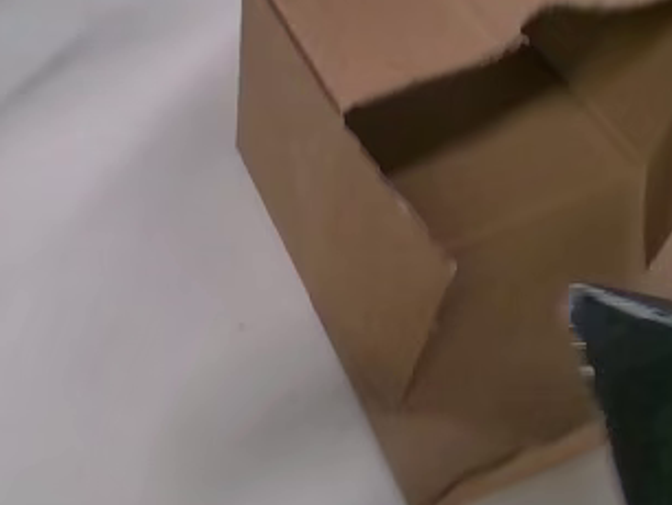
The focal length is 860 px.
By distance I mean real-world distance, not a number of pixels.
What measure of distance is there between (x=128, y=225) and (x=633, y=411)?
0.578 ft

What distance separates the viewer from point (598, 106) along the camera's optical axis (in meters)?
0.23

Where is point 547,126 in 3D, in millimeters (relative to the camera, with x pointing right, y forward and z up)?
(55, 237, 33)

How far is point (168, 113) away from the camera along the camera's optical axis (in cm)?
26.6

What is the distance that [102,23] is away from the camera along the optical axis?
29.5 cm

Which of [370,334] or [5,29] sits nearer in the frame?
[370,334]

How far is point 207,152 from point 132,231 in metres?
0.03

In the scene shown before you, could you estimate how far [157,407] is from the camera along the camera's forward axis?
0.674 feet

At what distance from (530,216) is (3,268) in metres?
0.14

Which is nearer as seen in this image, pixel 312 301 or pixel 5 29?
pixel 312 301

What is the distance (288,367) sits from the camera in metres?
0.21

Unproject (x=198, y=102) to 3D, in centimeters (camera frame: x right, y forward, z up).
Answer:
(-4.3, 26.7, 4.7)

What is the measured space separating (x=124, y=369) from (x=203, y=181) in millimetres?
63

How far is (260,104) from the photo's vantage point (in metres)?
0.22

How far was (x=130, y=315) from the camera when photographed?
22.3 cm

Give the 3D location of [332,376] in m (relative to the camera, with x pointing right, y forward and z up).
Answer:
(-0.001, 0.206, -0.030)

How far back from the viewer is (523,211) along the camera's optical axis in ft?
0.73

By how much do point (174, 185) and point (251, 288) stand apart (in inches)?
1.78

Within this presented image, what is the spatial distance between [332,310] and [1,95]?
0.493ft

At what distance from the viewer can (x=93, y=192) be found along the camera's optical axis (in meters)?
0.25
